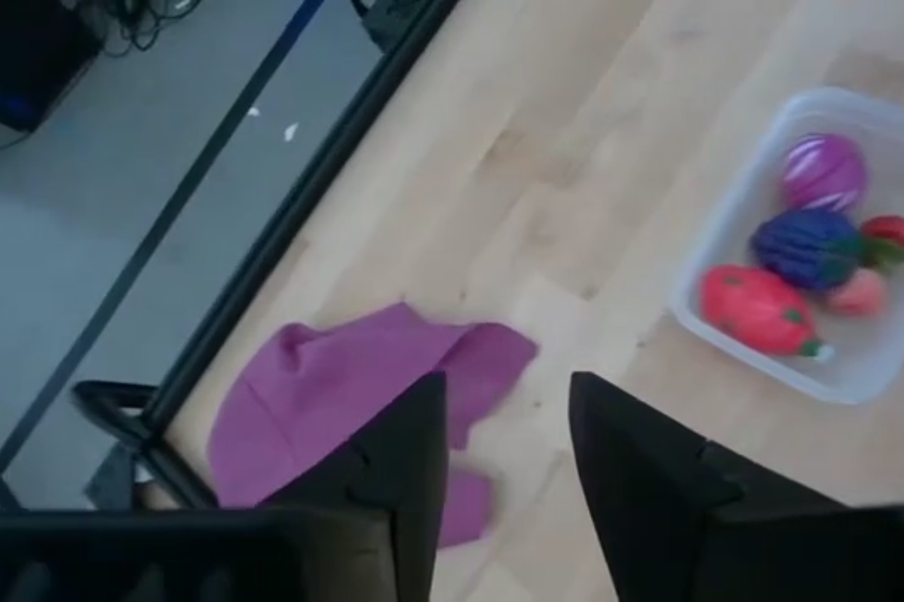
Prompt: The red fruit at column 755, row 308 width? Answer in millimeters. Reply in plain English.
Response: The width of the red fruit at column 755, row 308 is 44 millimeters.

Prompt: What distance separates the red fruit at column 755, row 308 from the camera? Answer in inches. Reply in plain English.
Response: Along the camera's viewing axis, the red fruit at column 755, row 308 is 12.6 inches out.

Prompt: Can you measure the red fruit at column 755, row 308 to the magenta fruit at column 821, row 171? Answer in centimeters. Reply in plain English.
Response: The distance separating the red fruit at column 755, row 308 and the magenta fruit at column 821, row 171 is roughly 9.4 centimeters.

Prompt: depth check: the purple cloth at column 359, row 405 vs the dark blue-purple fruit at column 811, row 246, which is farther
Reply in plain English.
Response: From the camera's viewpoint, the farther of the purple cloth at column 359, row 405 and the dark blue-purple fruit at column 811, row 246 is the purple cloth.

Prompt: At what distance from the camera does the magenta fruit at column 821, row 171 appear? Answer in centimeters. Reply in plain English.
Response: The distance between the lens and the magenta fruit at column 821, row 171 is 32.5 centimeters.

